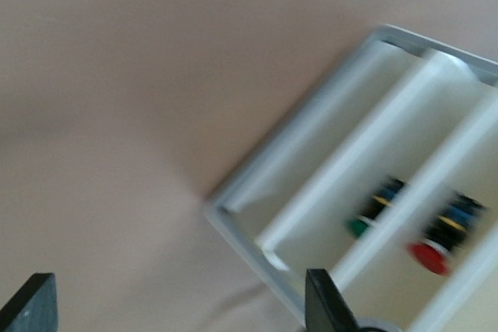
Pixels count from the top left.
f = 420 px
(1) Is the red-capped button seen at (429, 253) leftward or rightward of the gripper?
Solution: right
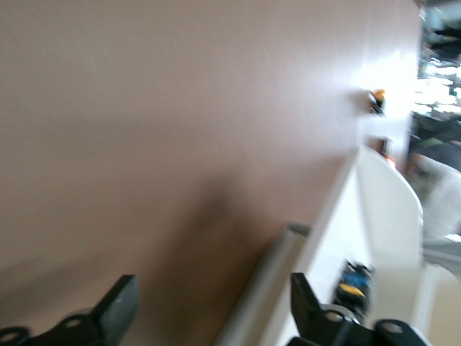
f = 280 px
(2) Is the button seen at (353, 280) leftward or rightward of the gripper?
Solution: right
